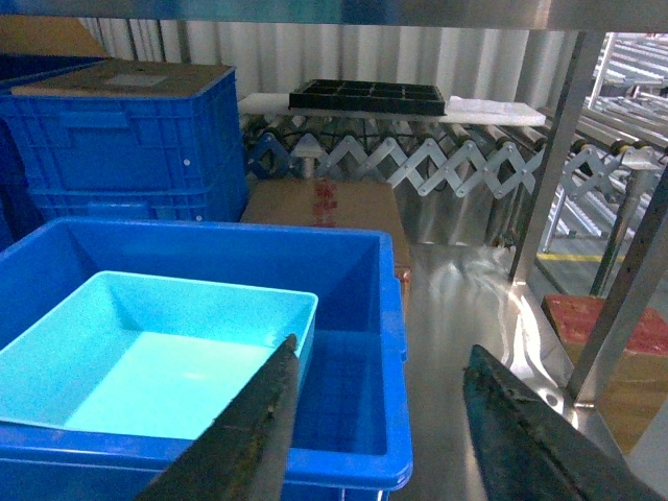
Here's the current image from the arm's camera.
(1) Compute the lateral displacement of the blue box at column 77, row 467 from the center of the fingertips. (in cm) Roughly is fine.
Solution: Left: 21 centimeters
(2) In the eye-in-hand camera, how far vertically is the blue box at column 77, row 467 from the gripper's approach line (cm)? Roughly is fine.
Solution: Down: 22 centimeters
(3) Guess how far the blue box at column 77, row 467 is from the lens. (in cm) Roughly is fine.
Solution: About 31 centimeters
